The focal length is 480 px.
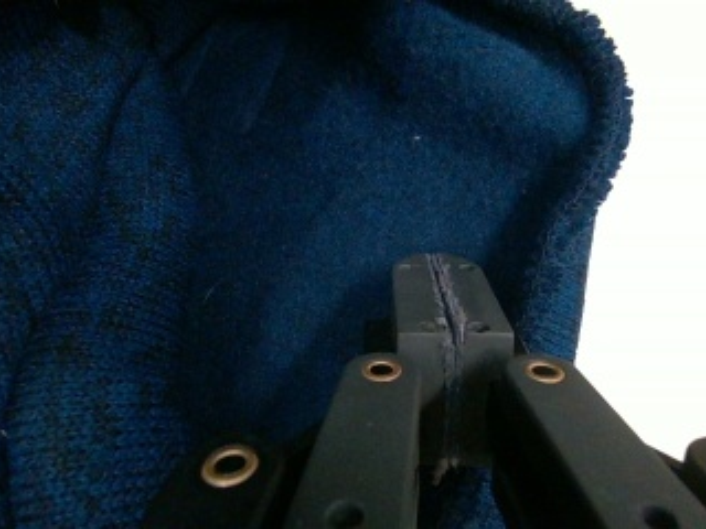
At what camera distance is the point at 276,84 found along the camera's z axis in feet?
0.50

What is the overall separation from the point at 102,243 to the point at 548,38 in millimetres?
125

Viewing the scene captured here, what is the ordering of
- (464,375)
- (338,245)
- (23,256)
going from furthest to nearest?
(338,245) → (23,256) → (464,375)

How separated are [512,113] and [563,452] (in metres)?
0.09

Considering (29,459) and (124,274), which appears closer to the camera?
(29,459)

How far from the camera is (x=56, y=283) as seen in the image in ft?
0.35

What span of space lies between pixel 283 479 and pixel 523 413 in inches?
1.27

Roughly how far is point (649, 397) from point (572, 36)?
0.10 m

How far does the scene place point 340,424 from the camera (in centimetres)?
6.2

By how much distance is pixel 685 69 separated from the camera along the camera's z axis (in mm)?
138

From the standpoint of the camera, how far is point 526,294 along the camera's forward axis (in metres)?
0.10

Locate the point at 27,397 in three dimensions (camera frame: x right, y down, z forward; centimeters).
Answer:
(-6.1, 2.5, 9.5)

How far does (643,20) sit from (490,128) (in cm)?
6.8

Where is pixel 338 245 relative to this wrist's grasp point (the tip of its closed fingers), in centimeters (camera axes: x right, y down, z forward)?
(-2.2, -1.2, 1.5)

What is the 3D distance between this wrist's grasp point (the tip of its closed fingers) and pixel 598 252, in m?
0.05

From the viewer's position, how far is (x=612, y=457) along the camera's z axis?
52 millimetres

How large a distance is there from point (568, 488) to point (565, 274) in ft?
0.19

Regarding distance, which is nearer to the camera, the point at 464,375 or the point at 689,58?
the point at 464,375

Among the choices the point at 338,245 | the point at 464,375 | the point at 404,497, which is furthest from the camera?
the point at 338,245

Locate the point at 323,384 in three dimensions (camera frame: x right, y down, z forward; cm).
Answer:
(-0.7, 2.7, 11.0)

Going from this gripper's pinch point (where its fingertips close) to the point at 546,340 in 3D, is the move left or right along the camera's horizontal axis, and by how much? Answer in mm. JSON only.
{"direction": "right", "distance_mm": 20}

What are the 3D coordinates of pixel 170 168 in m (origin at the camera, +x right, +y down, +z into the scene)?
(-0.051, -0.027, 0.139)

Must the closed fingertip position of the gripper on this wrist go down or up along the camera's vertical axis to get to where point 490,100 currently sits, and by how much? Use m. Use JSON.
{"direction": "up", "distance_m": 0.050}

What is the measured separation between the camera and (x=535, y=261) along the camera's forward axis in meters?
0.10

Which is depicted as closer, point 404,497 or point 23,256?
point 404,497

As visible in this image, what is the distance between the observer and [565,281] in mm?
97

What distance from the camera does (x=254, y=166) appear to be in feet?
0.48
